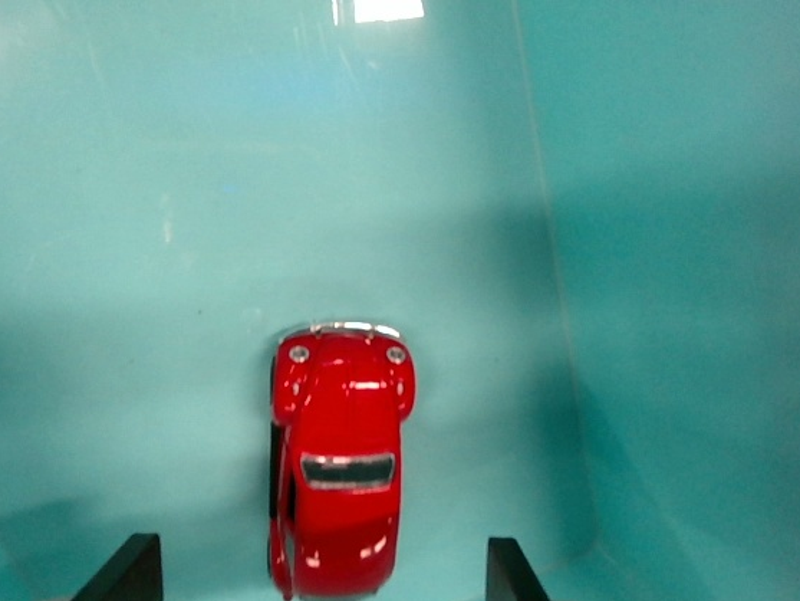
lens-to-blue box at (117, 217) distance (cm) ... 16.9
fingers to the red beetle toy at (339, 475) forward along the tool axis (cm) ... 1.1
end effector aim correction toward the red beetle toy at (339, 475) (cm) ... 0.3 right, 1.9 up
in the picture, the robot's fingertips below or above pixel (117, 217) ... below
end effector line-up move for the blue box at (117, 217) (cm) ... 6.5 left, 9.8 up
